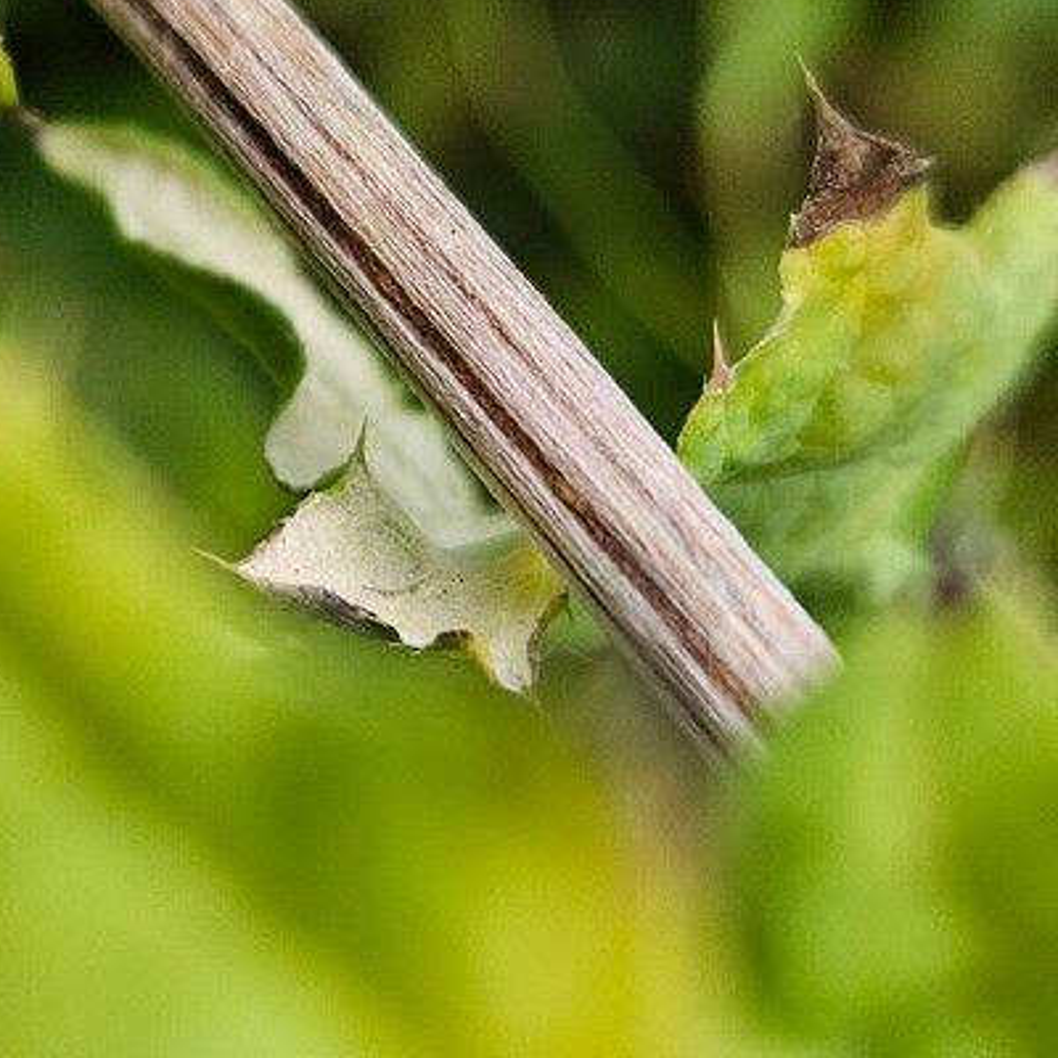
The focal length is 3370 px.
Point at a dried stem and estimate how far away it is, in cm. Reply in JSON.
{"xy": [353, 194], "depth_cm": 13.7}
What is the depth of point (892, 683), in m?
0.10
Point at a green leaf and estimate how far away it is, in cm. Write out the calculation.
Location: (329, 421)
Edge pixels: (85, 125), (525, 686)
Size in the image = sqrt((525 - 85)**2 + (686 - 125)**2) = 713 px
Actual size ~ 3.2 cm
Depth = focal length * actual size / size in the image = 3370 * 3.2 / 713 = 15.1 cm
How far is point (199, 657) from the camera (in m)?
0.09
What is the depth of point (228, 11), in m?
0.14
